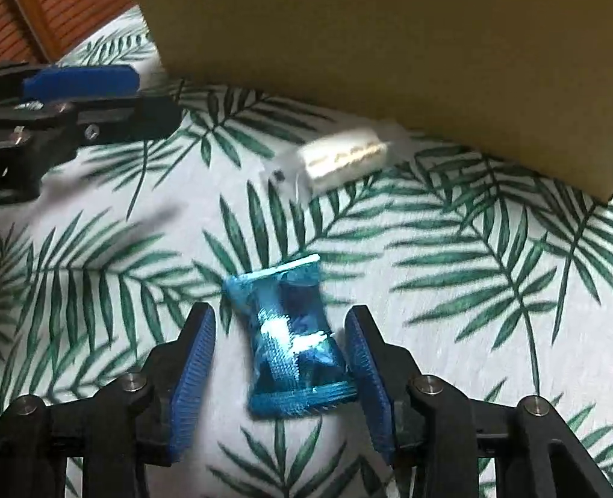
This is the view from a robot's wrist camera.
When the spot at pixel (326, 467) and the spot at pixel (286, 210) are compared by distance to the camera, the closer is the spot at pixel (326, 467).
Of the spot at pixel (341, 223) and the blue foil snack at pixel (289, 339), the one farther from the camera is the spot at pixel (341, 223).
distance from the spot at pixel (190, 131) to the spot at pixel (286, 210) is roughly 8.9 centimeters
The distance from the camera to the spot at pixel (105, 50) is 30.2 centimeters.
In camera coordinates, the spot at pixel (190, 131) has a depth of 20.6 centimeters.
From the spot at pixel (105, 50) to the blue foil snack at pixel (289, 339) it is 35.4 centimeters.
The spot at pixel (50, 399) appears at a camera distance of 12.5 centimeters.
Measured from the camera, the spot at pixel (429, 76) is 15.0 centimeters away.
